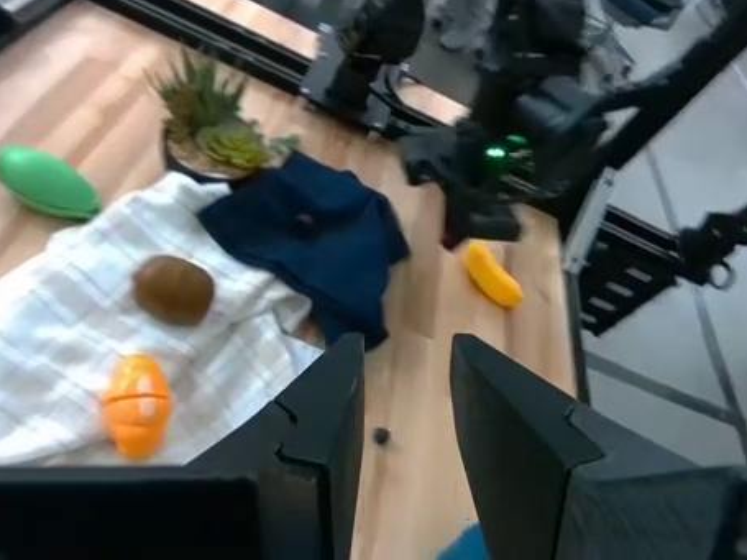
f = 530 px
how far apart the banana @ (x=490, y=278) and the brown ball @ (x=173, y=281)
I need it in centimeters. roughly 36.8 centimeters
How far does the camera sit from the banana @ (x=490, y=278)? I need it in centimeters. Its depth is about 63.8 centimeters.
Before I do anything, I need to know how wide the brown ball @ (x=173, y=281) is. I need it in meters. About 0.062 meters.
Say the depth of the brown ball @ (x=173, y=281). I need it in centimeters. It's about 42.9 centimeters away.
